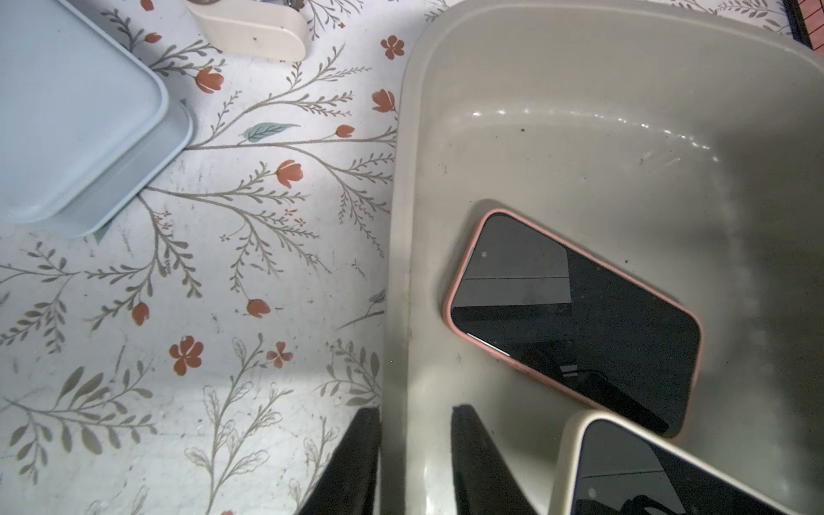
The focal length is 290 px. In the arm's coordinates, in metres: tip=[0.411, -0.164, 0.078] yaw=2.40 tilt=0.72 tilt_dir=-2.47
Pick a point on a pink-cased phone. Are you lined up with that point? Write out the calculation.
Pink-cased phone: at (502, 356)
Going straight down, the gripper lands at: (412, 420)
Offset right in the picture ~ 0.054 m
Offset up in the picture ~ 0.015 m
Picture right, in the arm's axes = (cos(yaw), sin(yaw)) = (cos(2.40), sin(2.40)) = (-0.737, 0.675)
Picture up, in the arm's axes = (-sin(yaw), cos(yaw)) = (-0.675, -0.737)
Move = offset right * picture right + offset up * picture up = 0.054 * (-0.737, 0.675) + 0.015 * (-0.675, -0.737) = (-0.050, 0.025) m
Goal = tip + move = (0.411, -0.164) + (-0.050, 0.025) = (0.361, -0.139) m
Distance to move = sqrt((-0.050)**2 + 0.025**2) = 0.056 m
Lined up (within 0.02 m)? 0.056 >= 0.02, so no
